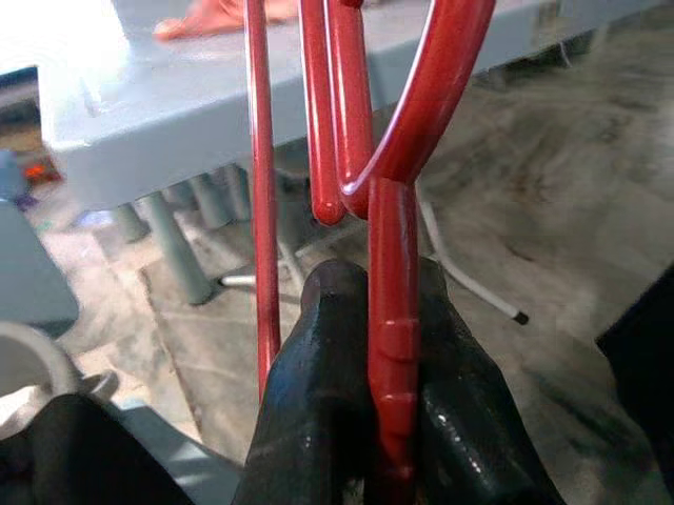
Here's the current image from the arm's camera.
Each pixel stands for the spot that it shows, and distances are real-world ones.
<question>If I drew a straight line from pixel (4,452) to pixel (269,241), how long would it be? A rough figure will do.</question>
<answer>distance from pixel (4,452) to pixel (269,241) is roughly 27 centimeters</answer>
<question>Camera distance of pixel (269,241)? A rough figure will do.</question>
<answer>Seen from the camera, pixel (269,241) lies at a depth of 13 centimeters.</answer>
<question>What depth would a depth sensor at the camera report for pixel (161,73)? A rough figure will do.</question>
<answer>From the look of it, pixel (161,73) is 30 centimeters from the camera.</answer>
